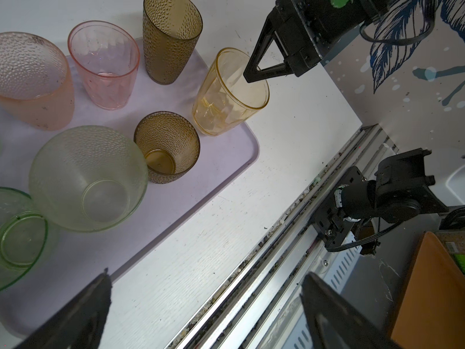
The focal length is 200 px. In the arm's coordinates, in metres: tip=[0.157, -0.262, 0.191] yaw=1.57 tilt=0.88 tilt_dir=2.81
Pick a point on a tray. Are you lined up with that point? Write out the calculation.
Tray: at (112, 249)
Going straight down, the gripper lands at: (151, 261)
Error right in the picture ~ -0.048 m
Error up in the picture ~ 0.015 m
Picture right, in the arm's axes = (cos(yaw), sin(yaw)) = (cos(1.57), sin(1.57)) = (0.001, 1.000)
Picture up, in the arm's axes = (-sin(yaw), cos(yaw)) = (-1.000, 0.001)
Move = error right * picture right + error up * picture up = -0.048 * (0.001, 1.000) + 0.015 * (-1.000, 0.001) = (-0.015, -0.048) m
Goal = tip + move = (0.157, -0.262) + (-0.015, -0.048) = (0.142, -0.310) m
Length of the move = sqrt((-0.015)**2 + (-0.048)**2) = 0.050 m
Lined up (within 0.02 m)? 0.050 >= 0.02, so no
